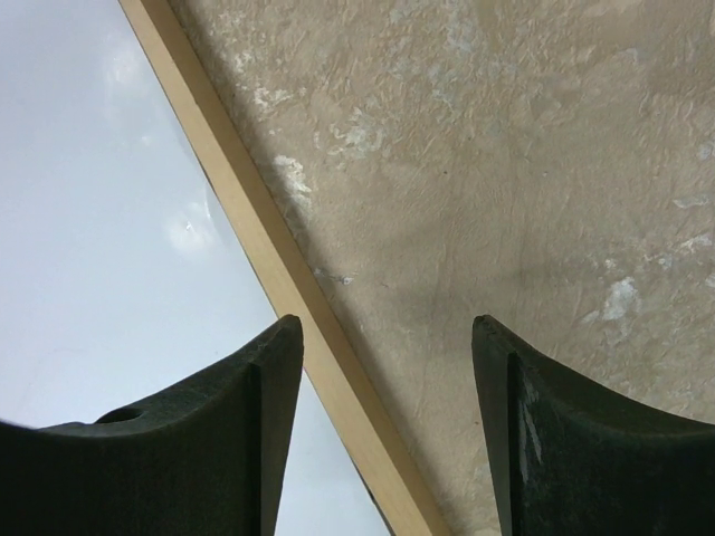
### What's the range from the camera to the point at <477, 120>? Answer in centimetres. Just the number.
14.9

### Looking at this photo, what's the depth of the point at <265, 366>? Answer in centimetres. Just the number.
10.4

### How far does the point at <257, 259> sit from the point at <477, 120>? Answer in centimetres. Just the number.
8.6

